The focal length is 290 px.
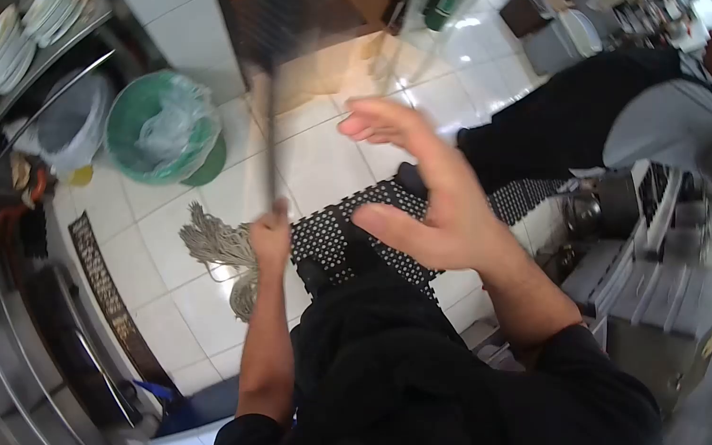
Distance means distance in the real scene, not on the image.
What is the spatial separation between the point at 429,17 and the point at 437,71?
1.094ft

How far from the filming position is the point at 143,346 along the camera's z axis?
3.937 feet

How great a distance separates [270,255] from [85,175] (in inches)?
57.93

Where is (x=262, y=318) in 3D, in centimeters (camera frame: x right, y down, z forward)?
(-15.8, 16.8, 46.7)

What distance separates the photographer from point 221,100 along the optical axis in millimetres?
1178

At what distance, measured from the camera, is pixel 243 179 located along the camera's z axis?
1345mm

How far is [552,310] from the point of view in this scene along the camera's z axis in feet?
0.875

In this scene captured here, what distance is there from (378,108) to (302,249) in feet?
4.115

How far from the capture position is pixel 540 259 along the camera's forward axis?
5.503 ft

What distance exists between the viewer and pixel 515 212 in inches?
65.36

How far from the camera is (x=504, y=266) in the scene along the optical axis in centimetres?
22.8

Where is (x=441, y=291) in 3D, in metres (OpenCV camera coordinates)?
(0.468, 0.372, 1.509)

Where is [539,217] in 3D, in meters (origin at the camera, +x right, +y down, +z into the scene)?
(1.244, -0.019, 1.689)

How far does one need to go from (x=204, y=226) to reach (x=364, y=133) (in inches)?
48.98

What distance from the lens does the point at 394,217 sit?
176mm

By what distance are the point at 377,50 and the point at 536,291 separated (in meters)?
1.477

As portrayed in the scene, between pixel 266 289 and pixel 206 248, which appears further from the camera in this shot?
pixel 206 248

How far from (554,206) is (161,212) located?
2.398 meters

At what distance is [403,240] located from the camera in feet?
0.595
